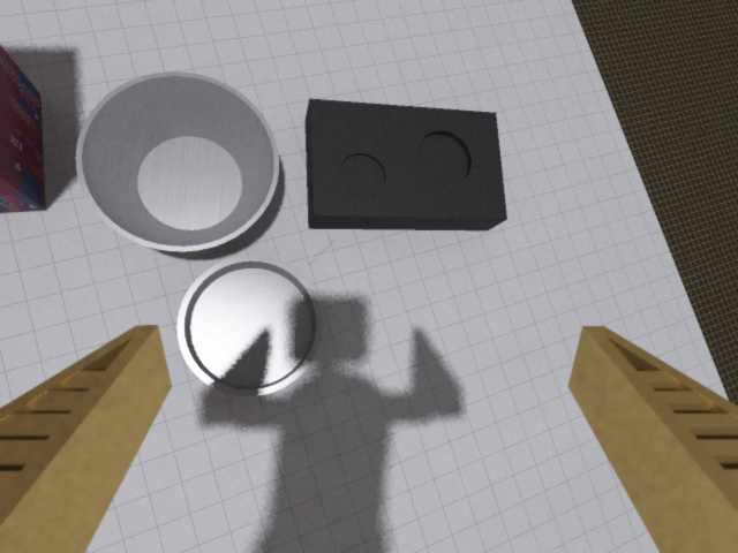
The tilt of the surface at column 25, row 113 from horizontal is 90°.
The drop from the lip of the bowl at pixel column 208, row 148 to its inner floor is 37 mm.
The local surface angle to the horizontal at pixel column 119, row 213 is 64°.
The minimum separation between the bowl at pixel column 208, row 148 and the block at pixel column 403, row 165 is 23 mm.
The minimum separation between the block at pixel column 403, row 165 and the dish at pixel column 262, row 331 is 33 mm.
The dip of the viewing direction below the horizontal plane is 73°.
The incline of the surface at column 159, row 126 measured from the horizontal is 55°.
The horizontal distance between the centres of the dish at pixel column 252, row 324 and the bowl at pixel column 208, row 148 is 101 mm.
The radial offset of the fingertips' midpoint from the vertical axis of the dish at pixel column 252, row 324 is 35 mm.
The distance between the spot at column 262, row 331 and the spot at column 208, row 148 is 126 mm.
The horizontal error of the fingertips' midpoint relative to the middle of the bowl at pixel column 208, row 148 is 133 mm.
